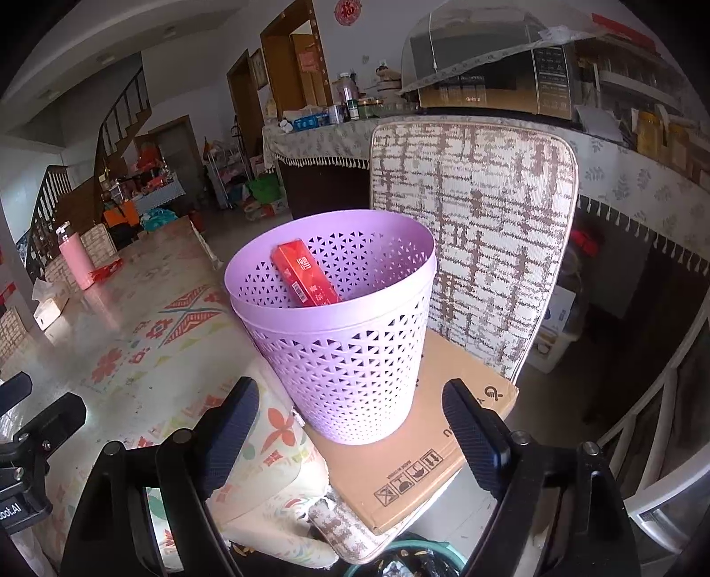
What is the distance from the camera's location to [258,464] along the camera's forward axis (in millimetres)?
154

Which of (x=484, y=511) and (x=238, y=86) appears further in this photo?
(x=238, y=86)

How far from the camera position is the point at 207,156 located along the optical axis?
10.662 ft

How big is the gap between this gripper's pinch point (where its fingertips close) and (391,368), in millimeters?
120

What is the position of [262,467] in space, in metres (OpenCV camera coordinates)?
(-0.060, 0.108, 0.154)

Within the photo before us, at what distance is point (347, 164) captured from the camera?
1057mm

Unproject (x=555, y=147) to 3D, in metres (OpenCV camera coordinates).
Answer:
(0.285, -0.222, 0.249)

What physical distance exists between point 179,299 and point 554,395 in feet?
3.836

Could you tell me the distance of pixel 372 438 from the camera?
1.095 ft

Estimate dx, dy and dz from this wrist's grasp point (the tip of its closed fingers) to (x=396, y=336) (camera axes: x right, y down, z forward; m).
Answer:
(0.036, -0.013, 0.087)

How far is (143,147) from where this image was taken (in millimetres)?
2863

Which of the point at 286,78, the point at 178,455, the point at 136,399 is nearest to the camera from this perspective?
the point at 178,455

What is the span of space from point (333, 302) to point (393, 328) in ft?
0.427

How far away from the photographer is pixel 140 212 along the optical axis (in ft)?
7.080

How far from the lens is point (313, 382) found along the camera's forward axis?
237 millimetres

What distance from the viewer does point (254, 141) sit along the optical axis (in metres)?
3.165

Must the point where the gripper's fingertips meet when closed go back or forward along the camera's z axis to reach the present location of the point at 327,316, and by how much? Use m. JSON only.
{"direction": "forward", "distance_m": 0.051}

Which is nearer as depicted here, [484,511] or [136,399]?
[136,399]

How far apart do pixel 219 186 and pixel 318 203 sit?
2.838m

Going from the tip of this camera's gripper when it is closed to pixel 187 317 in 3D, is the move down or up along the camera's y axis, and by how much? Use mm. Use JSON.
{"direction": "up", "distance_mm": 25}

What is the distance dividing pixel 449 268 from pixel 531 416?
718 mm

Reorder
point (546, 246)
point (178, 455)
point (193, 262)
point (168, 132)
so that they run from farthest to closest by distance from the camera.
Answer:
point (168, 132), point (193, 262), point (546, 246), point (178, 455)

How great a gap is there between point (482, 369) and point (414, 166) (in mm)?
377

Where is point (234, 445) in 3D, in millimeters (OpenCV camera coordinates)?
(-41, 49, 81)

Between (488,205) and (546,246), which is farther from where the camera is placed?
(488,205)

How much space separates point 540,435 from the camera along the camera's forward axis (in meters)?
0.699

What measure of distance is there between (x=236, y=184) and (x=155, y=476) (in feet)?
14.115
